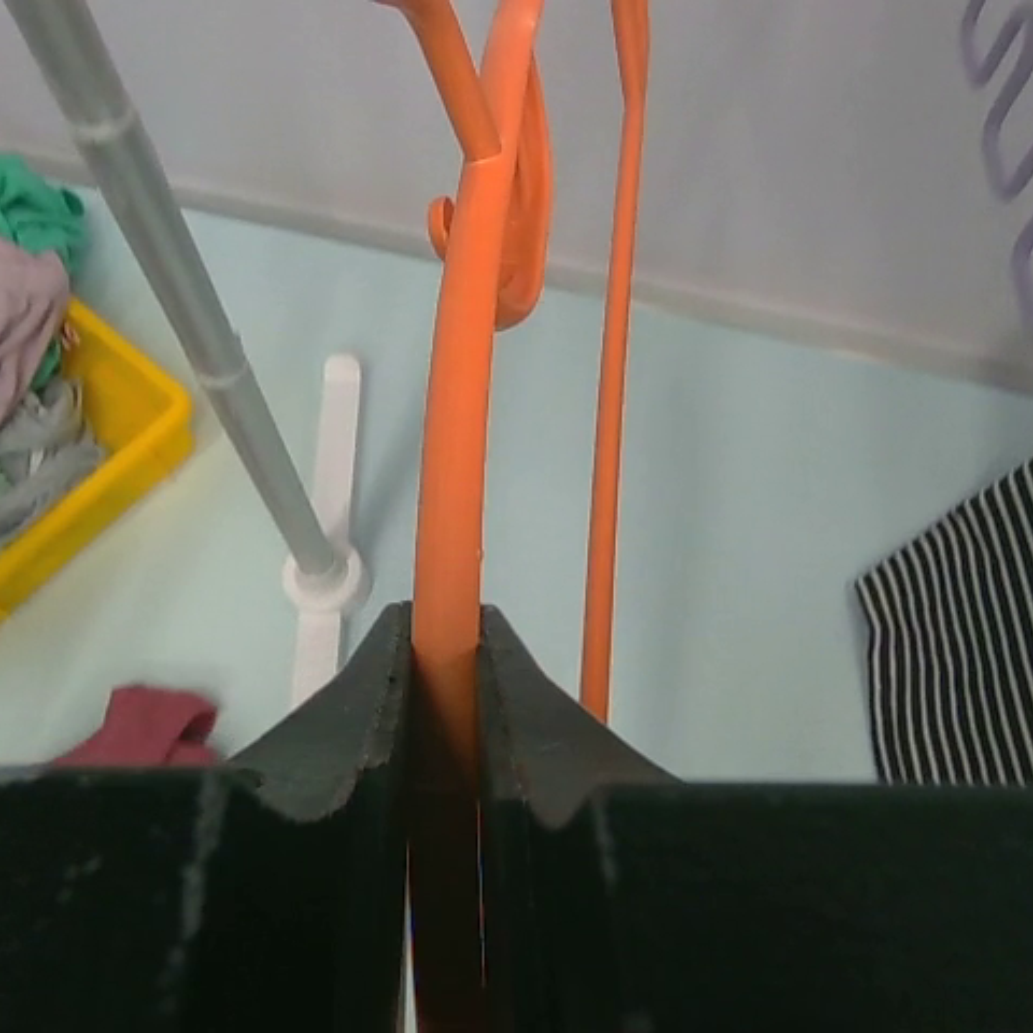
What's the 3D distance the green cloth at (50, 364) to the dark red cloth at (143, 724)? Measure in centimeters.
approx. 30.2 cm
